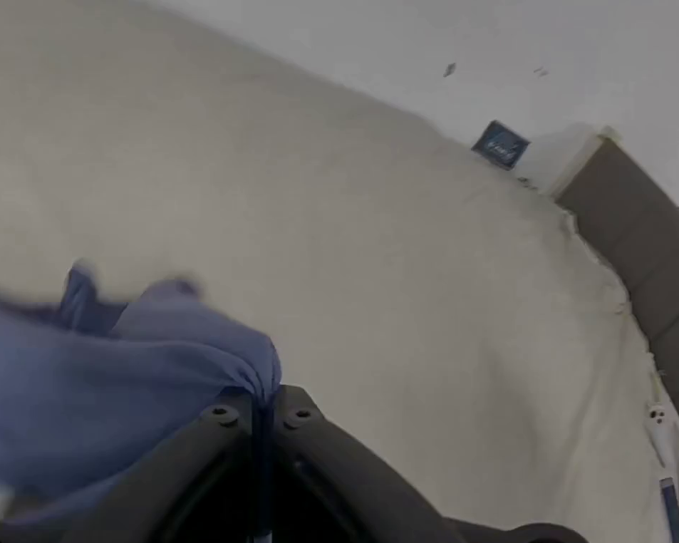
The depth at pixel x=488, y=499 is 39 centimeters.
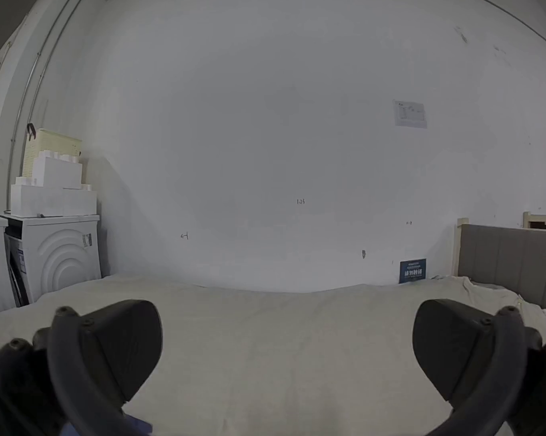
The depth at pixel x=432, y=238 is 109 centimeters.
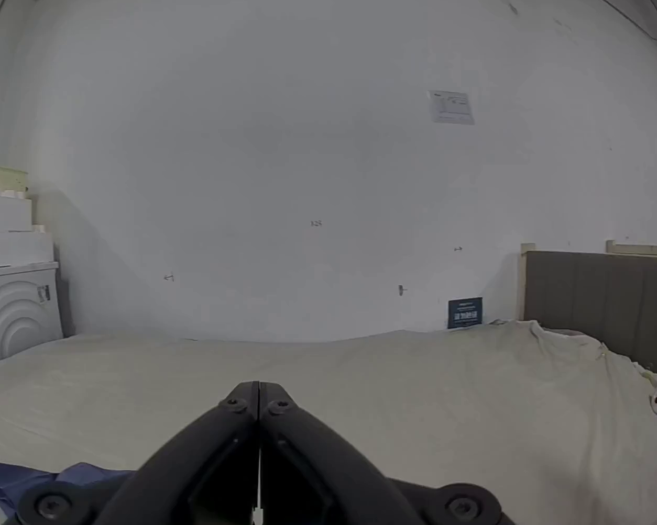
The depth at pixel x=389, y=350 is 99 centimeters.
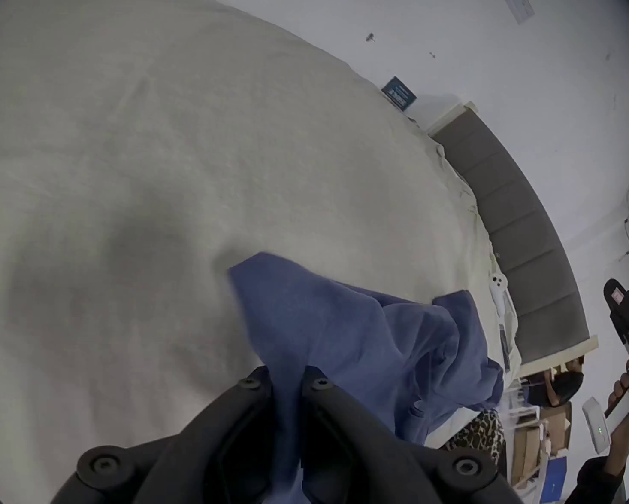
The depth at pixel x=485, y=318 is 51 centimeters.
